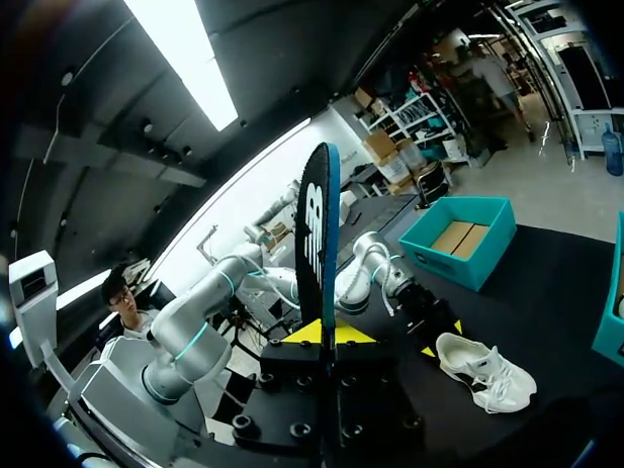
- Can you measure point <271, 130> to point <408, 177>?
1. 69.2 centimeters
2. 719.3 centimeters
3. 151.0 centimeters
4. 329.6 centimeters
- 4
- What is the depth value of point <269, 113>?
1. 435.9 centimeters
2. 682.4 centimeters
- 1
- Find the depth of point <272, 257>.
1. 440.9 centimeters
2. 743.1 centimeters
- 1
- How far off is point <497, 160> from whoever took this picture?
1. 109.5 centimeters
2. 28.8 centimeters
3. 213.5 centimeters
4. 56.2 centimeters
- 3
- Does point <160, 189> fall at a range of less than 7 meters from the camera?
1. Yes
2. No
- 1
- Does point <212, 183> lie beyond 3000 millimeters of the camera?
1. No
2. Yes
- 2
